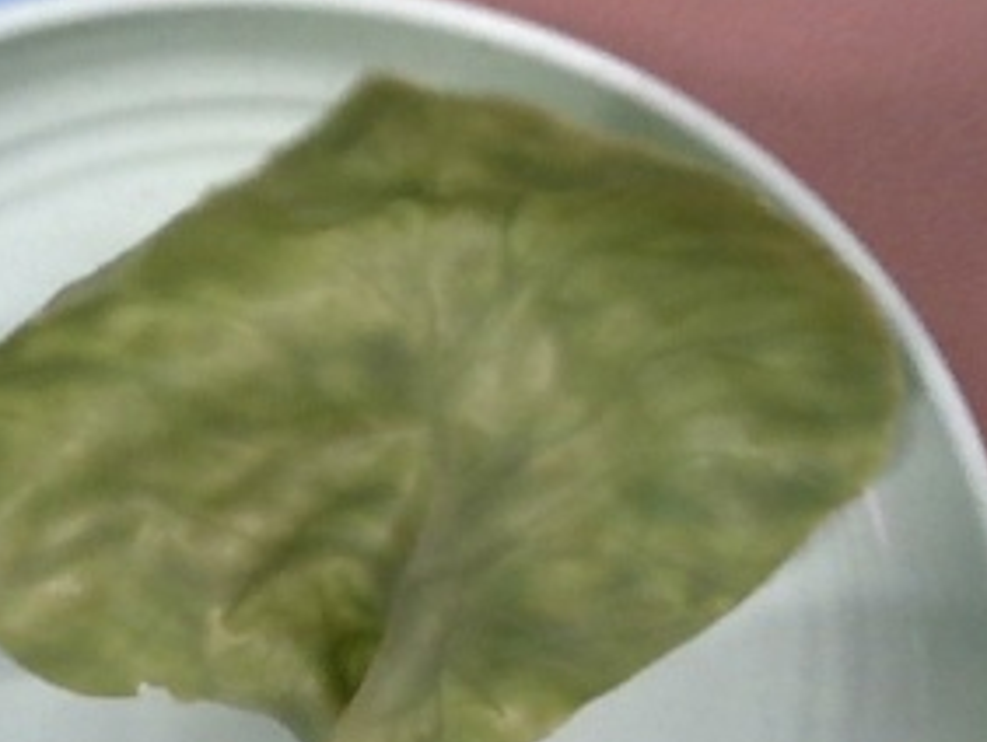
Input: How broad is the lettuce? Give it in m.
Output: About 0.101 meters.
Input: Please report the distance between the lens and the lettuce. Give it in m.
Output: About 0.170 meters.
